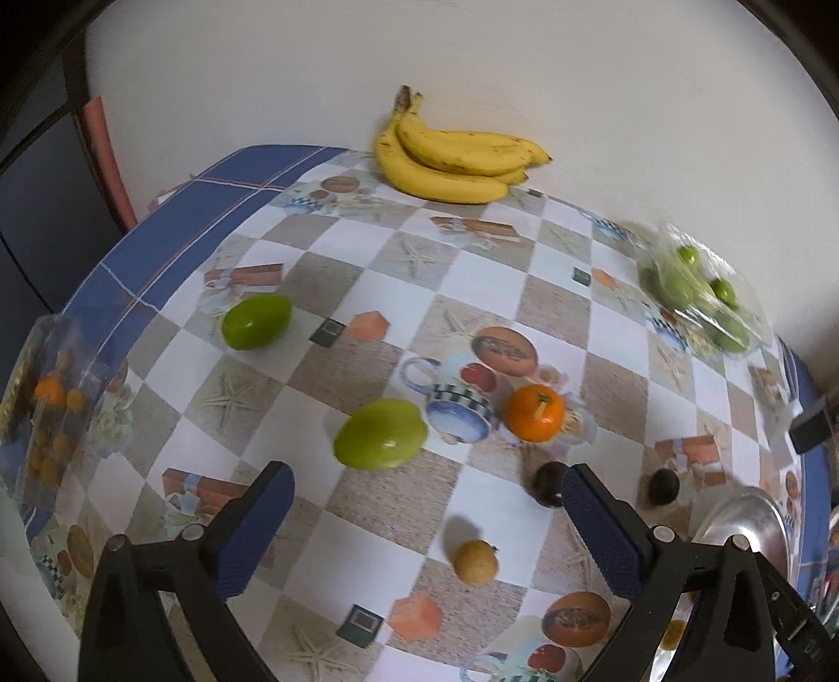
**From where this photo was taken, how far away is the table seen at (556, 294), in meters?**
0.274

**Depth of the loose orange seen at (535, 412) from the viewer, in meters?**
0.182

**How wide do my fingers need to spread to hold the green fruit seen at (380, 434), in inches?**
1.5

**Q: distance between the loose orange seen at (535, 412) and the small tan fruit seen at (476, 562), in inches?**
3.6

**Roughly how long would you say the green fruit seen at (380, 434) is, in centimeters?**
5.4

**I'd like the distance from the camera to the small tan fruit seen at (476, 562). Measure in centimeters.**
14.6

